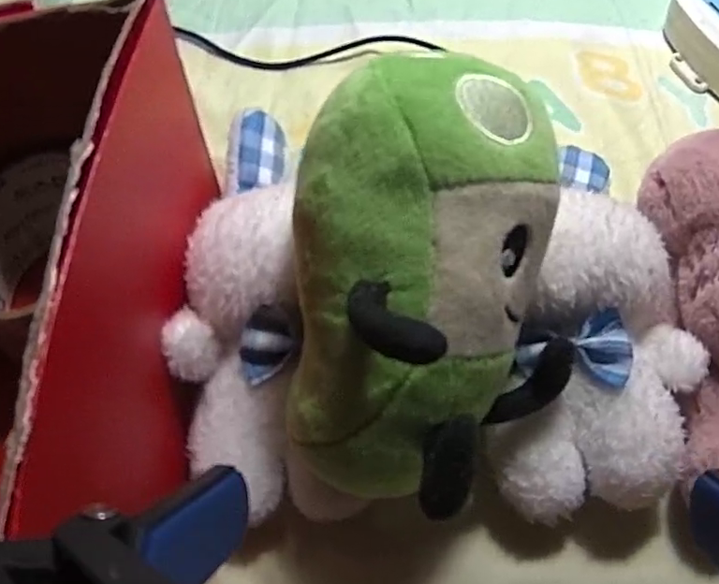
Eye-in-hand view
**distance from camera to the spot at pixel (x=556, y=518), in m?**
0.229 m

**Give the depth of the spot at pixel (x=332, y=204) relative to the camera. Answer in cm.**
17.7 cm

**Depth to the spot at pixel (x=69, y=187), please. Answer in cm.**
16.8 cm

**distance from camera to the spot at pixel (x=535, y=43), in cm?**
37.0 cm

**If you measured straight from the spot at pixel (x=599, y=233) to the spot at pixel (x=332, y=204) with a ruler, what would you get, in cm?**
10.0 cm

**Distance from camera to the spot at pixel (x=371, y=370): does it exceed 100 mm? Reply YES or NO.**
YES

